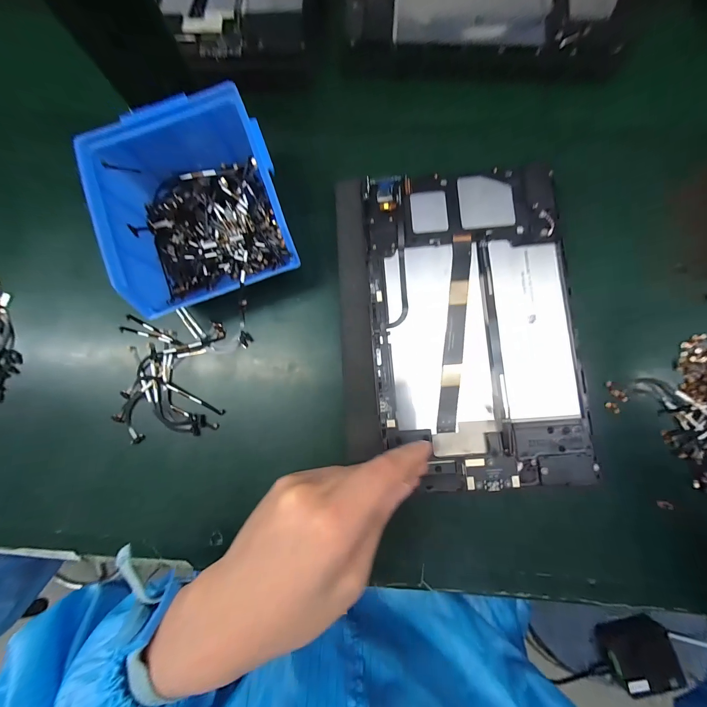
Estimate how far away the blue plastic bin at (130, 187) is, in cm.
24.2
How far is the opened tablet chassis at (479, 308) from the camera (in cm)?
23.7
